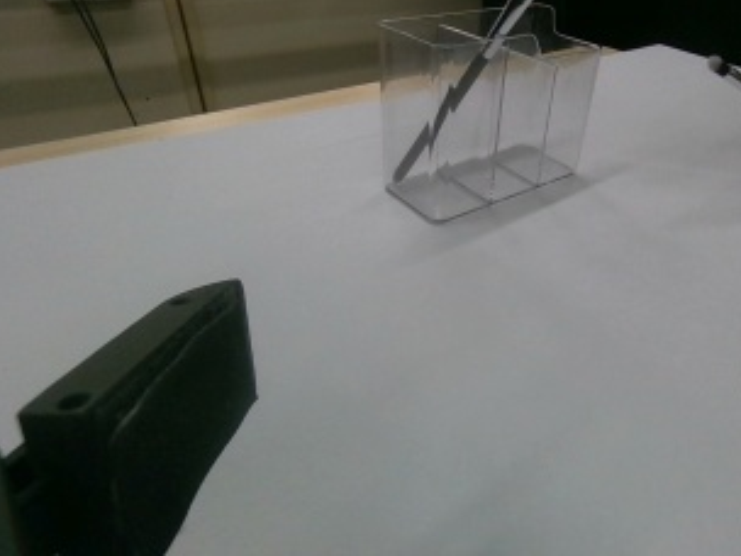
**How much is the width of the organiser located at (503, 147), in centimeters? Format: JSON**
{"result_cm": 13.2}

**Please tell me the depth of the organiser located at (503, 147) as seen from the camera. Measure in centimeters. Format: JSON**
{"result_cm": 30.9}

